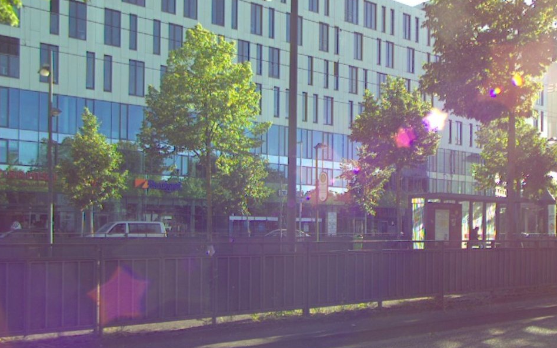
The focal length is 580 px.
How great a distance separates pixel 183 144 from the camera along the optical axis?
65.9 feet

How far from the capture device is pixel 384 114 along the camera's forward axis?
25.4 m

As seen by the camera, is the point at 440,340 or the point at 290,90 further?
the point at 290,90

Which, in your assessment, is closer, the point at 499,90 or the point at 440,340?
the point at 440,340

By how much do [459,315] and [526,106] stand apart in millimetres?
5874

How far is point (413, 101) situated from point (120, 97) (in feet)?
86.7

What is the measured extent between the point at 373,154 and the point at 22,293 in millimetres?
21947

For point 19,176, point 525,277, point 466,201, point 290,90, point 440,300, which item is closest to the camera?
point 290,90

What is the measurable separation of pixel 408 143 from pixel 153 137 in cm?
1198

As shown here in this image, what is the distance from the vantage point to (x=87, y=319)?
5.88 metres

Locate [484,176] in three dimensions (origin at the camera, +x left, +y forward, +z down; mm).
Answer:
(-11453, 32908, 176)

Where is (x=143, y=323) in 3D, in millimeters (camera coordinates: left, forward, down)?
(1547, 6445, 1631)

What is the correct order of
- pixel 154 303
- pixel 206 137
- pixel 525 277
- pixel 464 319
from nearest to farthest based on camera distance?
pixel 154 303 < pixel 464 319 < pixel 525 277 < pixel 206 137

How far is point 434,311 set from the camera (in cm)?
875

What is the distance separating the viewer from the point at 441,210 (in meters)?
29.1

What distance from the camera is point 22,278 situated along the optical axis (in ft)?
18.0

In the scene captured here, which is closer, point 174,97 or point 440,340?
point 440,340

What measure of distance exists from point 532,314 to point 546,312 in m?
0.54

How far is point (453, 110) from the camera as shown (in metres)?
12.5

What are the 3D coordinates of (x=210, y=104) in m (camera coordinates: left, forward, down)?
(2.25, 19.07, -2.17)

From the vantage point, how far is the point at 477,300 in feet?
29.5

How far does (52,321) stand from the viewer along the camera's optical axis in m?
5.62

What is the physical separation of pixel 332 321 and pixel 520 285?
197 inches
